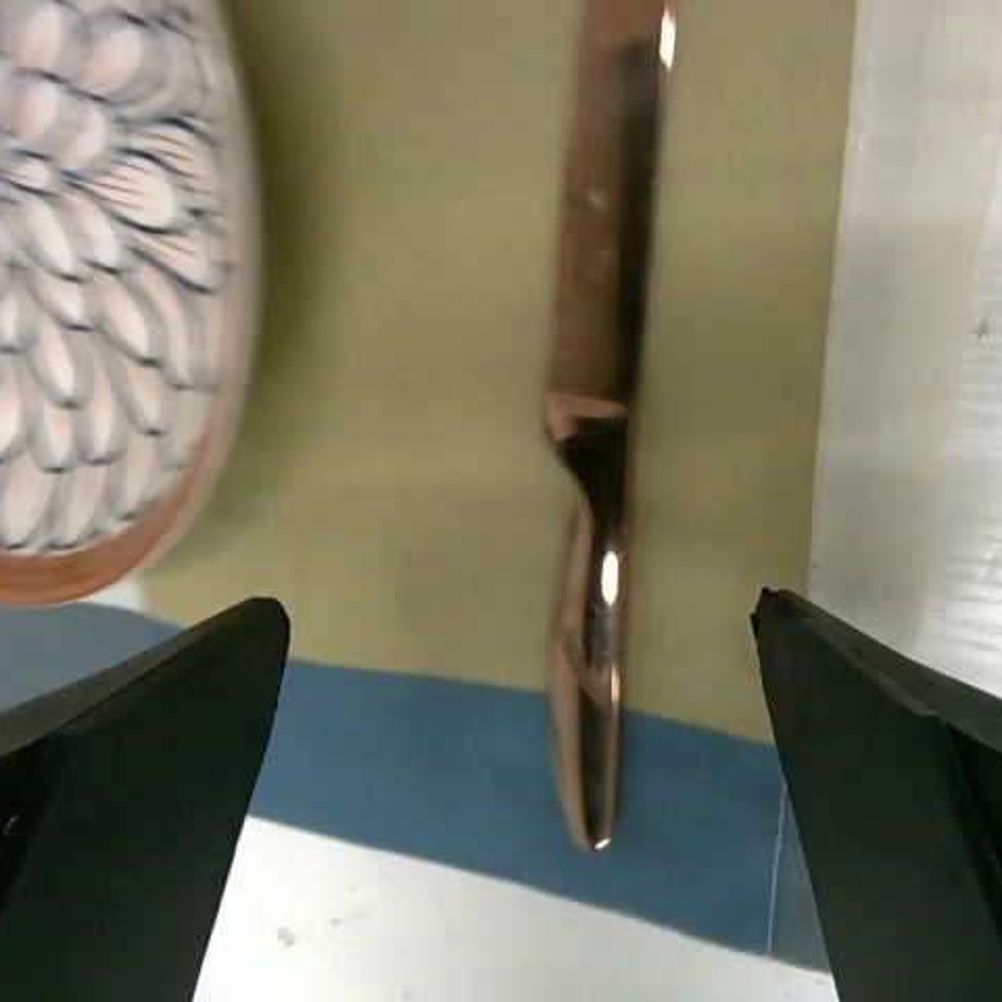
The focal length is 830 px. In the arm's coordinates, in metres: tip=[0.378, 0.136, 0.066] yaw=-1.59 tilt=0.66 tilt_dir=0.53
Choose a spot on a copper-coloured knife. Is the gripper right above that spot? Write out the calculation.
Copper-coloured knife: pixel (625, 36)
Going straight down, the gripper lands at: (581, 551)
Error right in the picture ≈ 0.010 m
Error up in the picture ≈ 0.097 m
Picture right, in the arm's axes = (cos(yaw), sin(yaw)) = (cos(-1.59), sin(-1.59)) = (-0.019, -1.000)
Picture up, in the arm's axes = (-sin(yaw), cos(yaw)) = (1.000, -0.019)
Move = error right * picture right + error up * picture up = 0.010 * (-0.019, -1.000) + 0.097 * (1.000, -0.019) = (0.097, -0.012) m
New position = tip + move = (0.378, 0.136) + (0.097, -0.012) = (0.475, 0.124) m
Length of the move = sqrt(0.097^2 + (-0.012)^2) = 0.098 m
Lined up (within 0.02 m)? 0.098 >= 0.02, so no
